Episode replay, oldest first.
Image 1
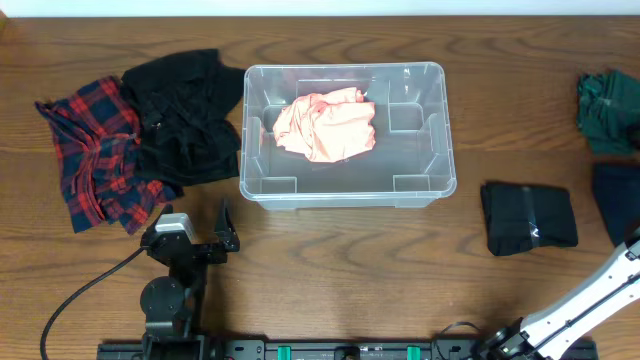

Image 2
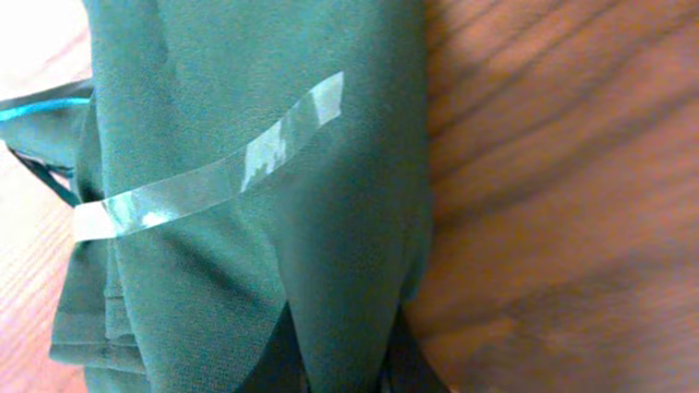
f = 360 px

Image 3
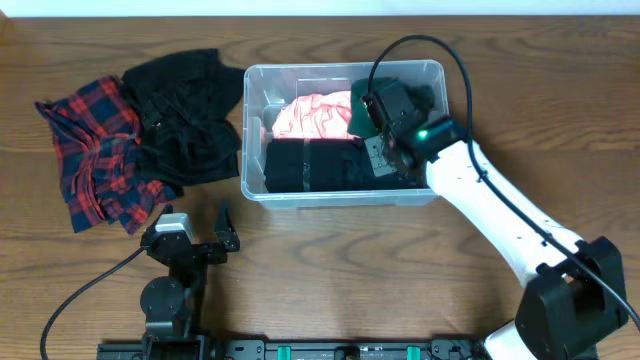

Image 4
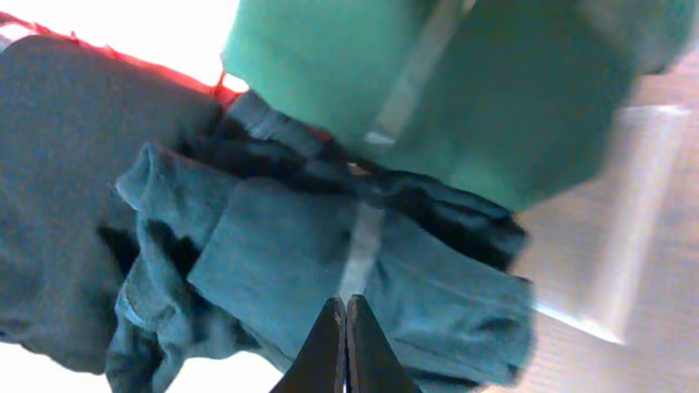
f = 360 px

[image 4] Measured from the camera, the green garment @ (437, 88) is 155 mm away.
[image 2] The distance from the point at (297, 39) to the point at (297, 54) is 5 mm.
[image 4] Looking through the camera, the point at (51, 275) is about 142 mm away.
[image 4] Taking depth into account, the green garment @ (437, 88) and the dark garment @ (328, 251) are 85 mm apart.
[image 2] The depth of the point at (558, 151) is 93 mm.
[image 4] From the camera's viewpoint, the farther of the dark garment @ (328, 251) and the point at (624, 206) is the point at (624, 206).
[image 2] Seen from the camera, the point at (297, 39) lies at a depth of 109 mm.
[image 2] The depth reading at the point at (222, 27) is 119 mm.
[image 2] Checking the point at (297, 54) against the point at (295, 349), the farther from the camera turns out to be the point at (297, 54).
